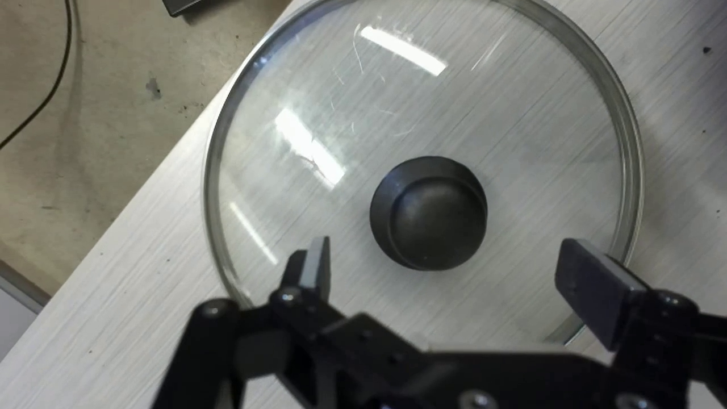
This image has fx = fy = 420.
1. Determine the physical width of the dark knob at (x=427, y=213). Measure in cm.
About 5.5 cm
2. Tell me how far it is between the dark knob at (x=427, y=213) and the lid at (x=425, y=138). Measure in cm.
About 7.1 cm
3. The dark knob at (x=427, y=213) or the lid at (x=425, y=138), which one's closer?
The dark knob
